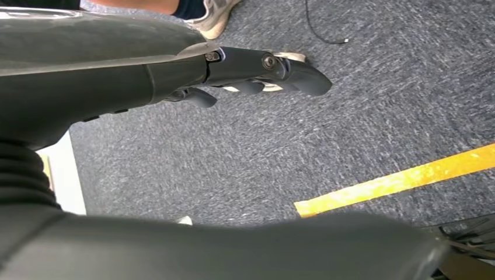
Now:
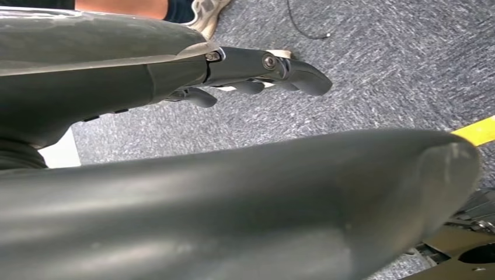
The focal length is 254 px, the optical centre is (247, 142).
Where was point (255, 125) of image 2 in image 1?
[261, 129]
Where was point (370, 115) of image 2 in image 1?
[383, 127]
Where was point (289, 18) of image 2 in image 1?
[305, 20]
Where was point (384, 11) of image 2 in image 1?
[409, 20]
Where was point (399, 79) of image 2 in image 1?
[418, 91]
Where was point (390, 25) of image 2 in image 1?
[414, 34]
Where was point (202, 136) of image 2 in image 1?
[203, 136]
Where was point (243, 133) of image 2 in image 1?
[247, 137]
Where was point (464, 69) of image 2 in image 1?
[489, 86]
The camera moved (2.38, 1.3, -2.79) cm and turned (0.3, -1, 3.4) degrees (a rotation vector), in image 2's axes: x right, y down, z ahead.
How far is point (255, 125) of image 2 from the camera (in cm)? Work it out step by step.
In image 1: (261, 129)
Lens distortion: small
With the camera's turn undone = (261, 129) rotated by (-0.3, 1, -3.4) degrees = (265, 129)
Shift in x = 265 - 255 = 10 px
Pixels from centre = 265 - 247 = 18 px
Depth = (focal length * move right - pixels from centre * move ahead) / shift = (254 * 2.38 - 18 * (-2.79)) / 10 = (604.52 - (-50.22)) / 10 = 654.74 / 10 = 65.5 cm
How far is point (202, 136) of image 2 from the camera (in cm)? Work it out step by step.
In image 1: (203, 136)
Lens distortion: small
With the camera's turn undone = (203, 136) rotated by (-0.3, 1, -3.4) degrees = (207, 140)
Shift in x = 207 - 202 = 5 px, too small to triangulate
Depth by eye ≈ 77.1 cm
